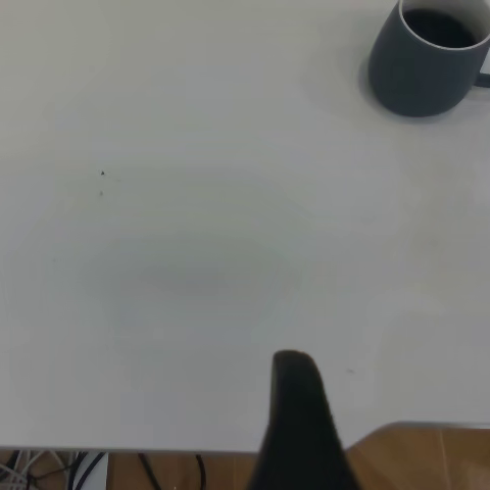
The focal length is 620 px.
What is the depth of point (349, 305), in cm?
47.8
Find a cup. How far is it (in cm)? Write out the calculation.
Location: (426, 61)
Opposite edges: (369, 58), (485, 58)
Apparent size = 485 - 369 = 116 px
Real size ≈ 9.6 cm
Depth = focal length · real size / apparent size = 620 · 9.6 / 116 = 51.3 cm
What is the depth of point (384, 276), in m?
0.49
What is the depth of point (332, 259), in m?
0.49
